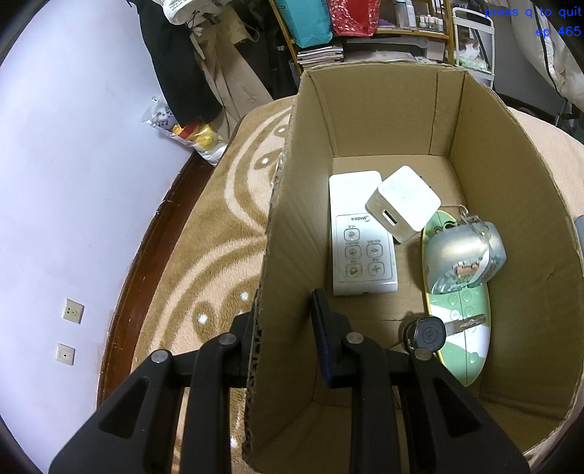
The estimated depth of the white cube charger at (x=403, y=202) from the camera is 14.4 cm.
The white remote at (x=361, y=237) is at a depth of 16.6 cm.
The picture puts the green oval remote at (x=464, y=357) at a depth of 10.5 cm.
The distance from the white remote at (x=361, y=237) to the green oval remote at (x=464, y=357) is 12.5 cm.
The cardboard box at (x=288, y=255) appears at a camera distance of 9.8 cm.
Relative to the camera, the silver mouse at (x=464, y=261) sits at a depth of 10.2 cm.
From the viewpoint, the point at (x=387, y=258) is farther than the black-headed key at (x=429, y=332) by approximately 3.7 cm.
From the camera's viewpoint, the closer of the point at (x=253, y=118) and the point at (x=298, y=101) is the point at (x=298, y=101).
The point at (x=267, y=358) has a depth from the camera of 7.3 cm.
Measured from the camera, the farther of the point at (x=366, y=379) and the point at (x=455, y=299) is the point at (x=455, y=299).
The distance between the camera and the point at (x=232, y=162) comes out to 33.2 cm.
